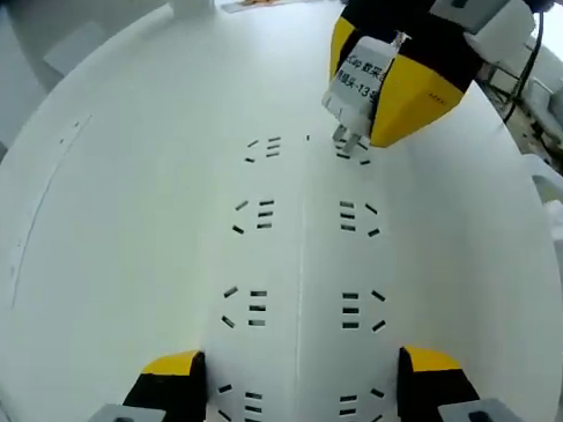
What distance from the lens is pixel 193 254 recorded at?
0.143 metres

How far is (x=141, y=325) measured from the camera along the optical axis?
0.123 metres

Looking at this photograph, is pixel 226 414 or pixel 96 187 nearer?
pixel 226 414

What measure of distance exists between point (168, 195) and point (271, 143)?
85mm

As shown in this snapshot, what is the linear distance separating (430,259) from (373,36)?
130 millimetres

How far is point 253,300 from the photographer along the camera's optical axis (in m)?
0.100

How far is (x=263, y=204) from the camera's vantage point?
0.124 metres

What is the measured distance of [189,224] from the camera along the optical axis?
15.4cm

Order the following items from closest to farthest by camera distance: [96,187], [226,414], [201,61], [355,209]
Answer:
[226,414], [355,209], [96,187], [201,61]

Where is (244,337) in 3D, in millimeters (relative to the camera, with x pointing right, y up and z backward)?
(-16, -52, -93)

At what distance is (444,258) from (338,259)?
0.081 metres

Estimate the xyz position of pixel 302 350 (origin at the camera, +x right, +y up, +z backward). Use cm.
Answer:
(0.8, -5.5, -8.6)

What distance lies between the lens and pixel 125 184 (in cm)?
18.0

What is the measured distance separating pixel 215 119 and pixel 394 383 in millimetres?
229

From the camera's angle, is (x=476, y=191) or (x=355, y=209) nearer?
(x=355, y=209)

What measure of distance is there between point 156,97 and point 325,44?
0.229m

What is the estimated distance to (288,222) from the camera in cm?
11.5

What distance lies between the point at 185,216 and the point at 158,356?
92 mm

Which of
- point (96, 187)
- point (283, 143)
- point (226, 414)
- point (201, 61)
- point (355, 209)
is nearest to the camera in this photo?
point (226, 414)

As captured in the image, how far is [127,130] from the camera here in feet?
0.726

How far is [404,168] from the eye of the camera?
6.42 inches

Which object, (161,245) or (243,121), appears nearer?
(161,245)

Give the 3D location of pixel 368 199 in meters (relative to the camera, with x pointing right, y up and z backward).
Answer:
(0.046, 0.007, -0.124)
